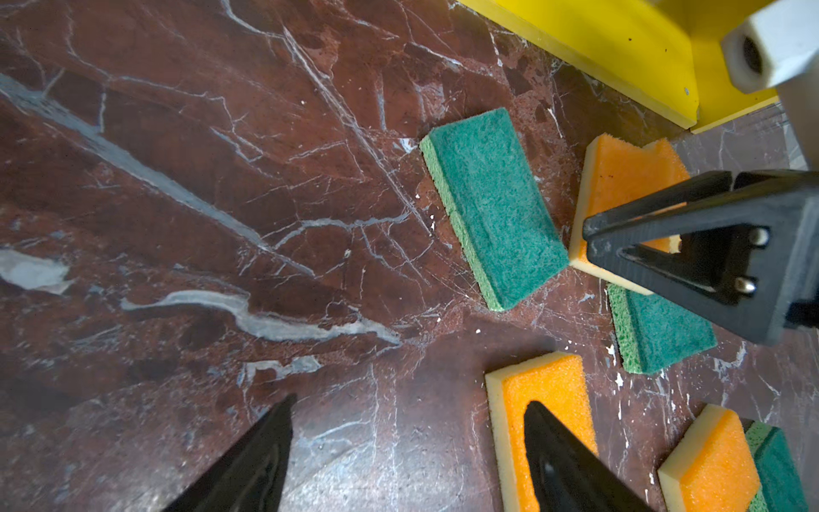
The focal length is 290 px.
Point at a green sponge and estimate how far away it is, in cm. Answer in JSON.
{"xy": [516, 253], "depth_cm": 19.0}
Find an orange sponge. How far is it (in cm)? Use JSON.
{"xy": [547, 379], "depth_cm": 18.5}
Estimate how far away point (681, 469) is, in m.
0.240
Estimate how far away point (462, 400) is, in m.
0.180
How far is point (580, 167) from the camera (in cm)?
26.5
